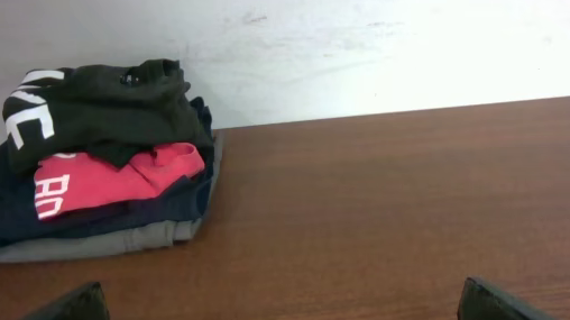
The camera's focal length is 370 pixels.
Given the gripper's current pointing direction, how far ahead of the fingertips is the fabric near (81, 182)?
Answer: Estimated 9.7 in.
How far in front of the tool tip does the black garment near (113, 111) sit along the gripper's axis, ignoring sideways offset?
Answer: Roughly 11.7 in.
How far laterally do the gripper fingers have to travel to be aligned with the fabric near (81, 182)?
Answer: Roughly 8.0 in to the left for the fabric near (81, 182).
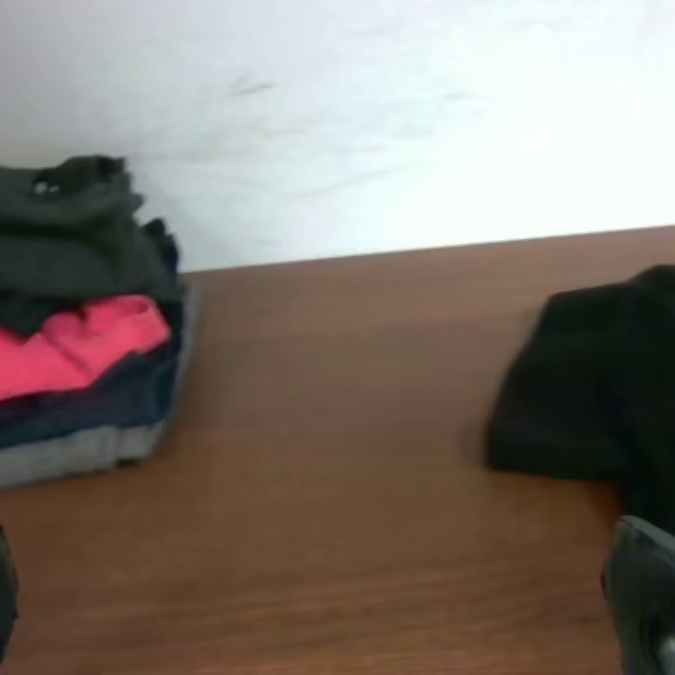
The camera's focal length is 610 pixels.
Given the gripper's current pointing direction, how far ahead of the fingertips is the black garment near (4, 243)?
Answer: Estimated 11.5 in.
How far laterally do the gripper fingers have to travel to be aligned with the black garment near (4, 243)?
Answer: Roughly 7.6 in to the left for the black garment near (4, 243).
